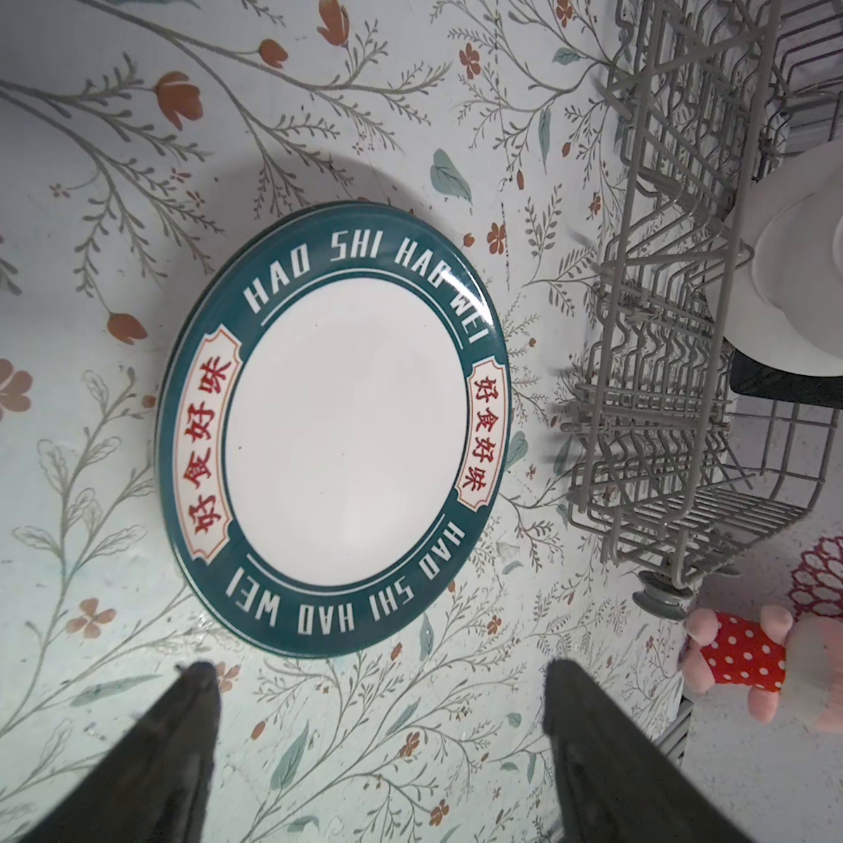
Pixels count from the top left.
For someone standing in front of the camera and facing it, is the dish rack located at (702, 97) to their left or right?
left

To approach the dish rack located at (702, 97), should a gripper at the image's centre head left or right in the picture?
right

